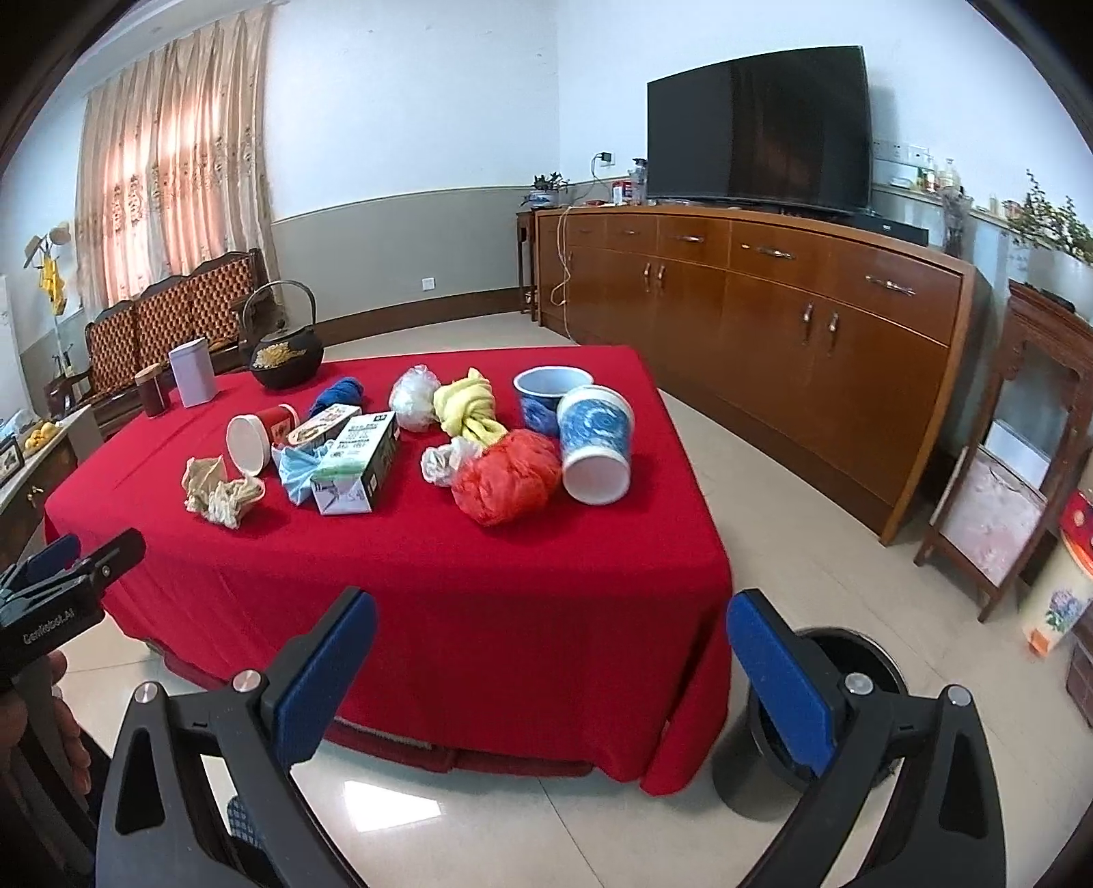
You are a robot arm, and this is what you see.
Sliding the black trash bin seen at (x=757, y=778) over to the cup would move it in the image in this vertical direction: up.
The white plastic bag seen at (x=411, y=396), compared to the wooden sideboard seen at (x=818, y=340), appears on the left side in the image.
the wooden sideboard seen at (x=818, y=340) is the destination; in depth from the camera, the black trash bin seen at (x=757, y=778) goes farther
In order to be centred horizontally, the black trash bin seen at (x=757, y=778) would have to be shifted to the left.
